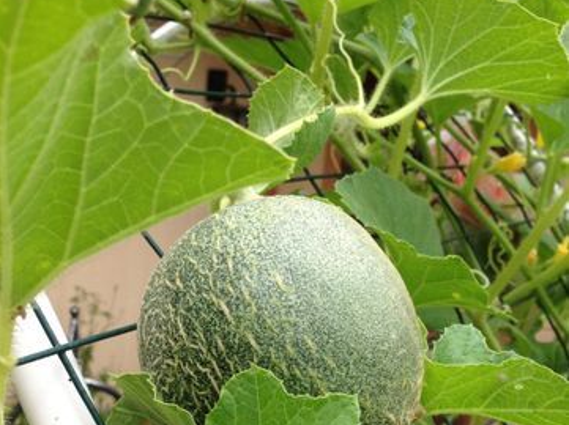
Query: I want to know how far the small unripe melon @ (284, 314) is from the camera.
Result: ~59.9 centimeters
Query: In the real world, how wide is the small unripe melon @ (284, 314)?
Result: ~11.7 centimeters
